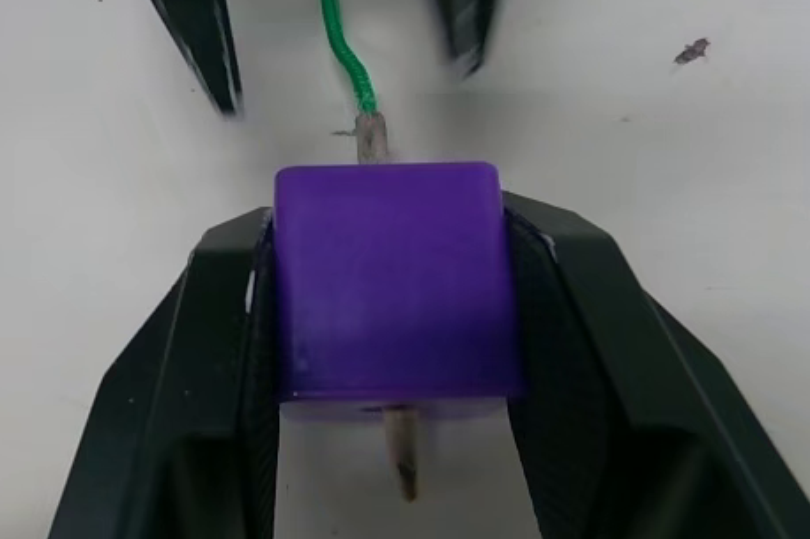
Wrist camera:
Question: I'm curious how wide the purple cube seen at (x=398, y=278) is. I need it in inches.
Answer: Somewhere near 1.1 in.

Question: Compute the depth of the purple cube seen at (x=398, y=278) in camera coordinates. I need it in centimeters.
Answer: It's roughly 7.9 cm from the lens.

